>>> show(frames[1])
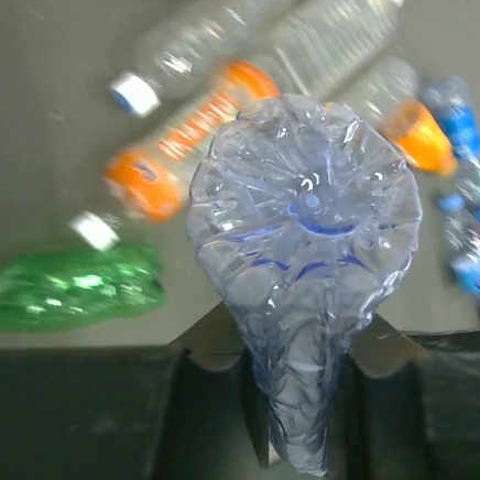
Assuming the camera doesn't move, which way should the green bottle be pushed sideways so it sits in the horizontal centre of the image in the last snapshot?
right

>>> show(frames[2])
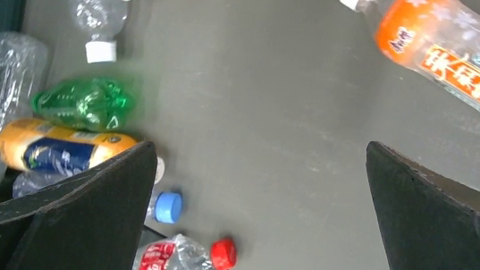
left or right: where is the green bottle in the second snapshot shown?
left

